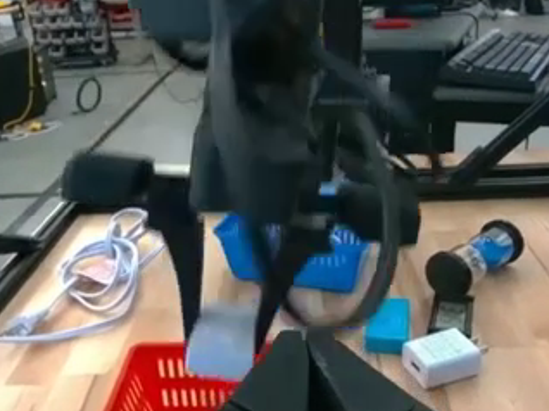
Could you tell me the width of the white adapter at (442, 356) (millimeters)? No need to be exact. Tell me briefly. The white adapter at (442, 356) measures 39 millimeters across.
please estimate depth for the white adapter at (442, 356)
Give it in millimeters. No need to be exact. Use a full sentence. The photo places the white adapter at (442, 356) at a depth of 417 millimeters.
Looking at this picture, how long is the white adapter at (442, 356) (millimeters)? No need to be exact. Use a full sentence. Lengthwise, the white adapter at (442, 356) comes in at around 56 millimeters.
